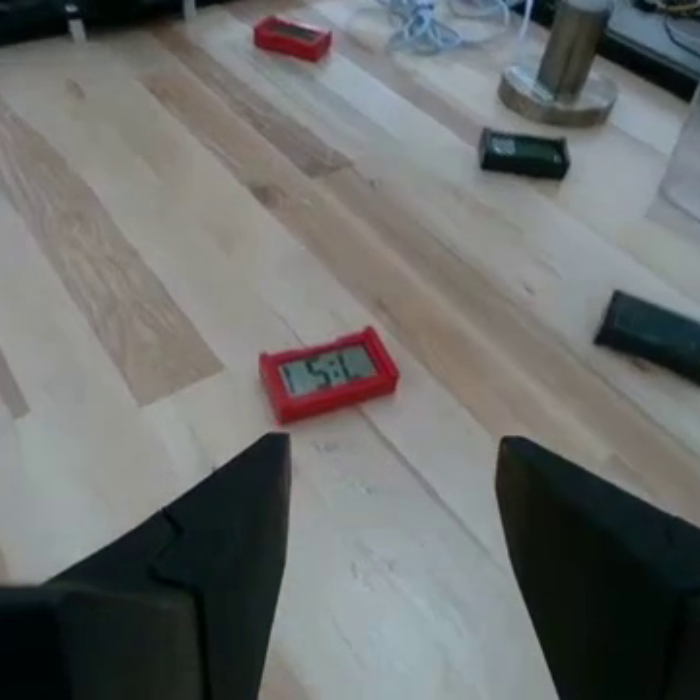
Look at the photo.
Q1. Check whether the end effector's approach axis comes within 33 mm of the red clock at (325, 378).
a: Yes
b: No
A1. b

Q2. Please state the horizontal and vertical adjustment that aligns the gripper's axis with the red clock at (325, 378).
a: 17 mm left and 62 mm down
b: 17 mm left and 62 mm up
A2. a

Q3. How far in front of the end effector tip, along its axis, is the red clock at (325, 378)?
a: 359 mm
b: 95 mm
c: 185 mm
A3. c

